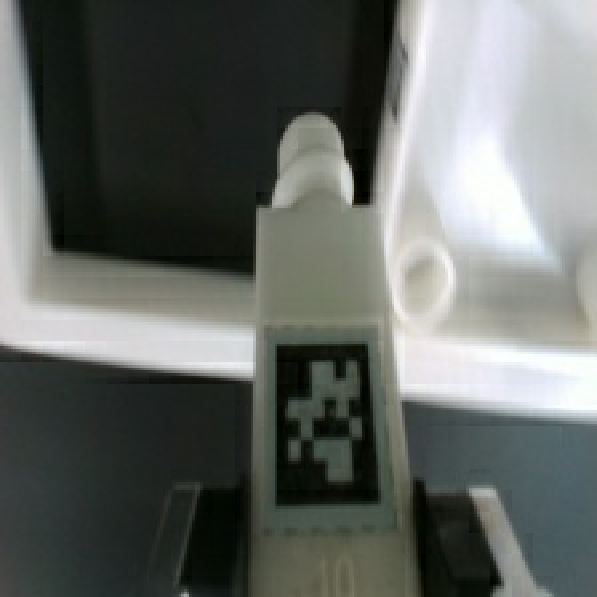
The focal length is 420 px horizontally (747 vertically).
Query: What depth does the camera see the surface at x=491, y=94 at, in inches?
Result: 8.5 in.
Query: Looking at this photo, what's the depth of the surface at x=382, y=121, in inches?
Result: 8.9 in.
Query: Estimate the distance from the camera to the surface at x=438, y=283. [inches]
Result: 9.2 in.
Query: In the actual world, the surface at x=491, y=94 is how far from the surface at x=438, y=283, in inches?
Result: 2.4 in.
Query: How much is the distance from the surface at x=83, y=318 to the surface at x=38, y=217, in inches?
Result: 1.7 in.
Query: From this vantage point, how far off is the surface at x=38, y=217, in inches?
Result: 9.7 in.
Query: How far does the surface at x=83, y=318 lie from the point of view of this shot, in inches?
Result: 9.4 in.
